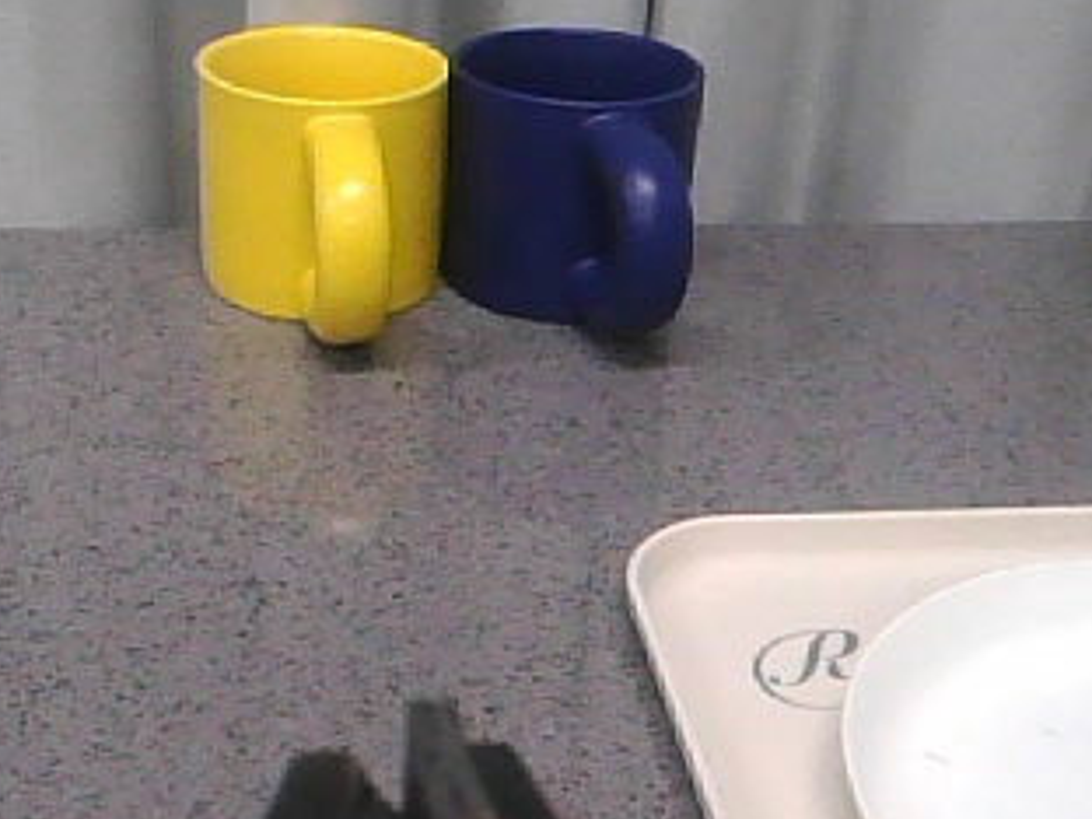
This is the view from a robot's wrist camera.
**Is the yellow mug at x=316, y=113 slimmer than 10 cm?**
yes

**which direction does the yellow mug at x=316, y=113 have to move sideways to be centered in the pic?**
right

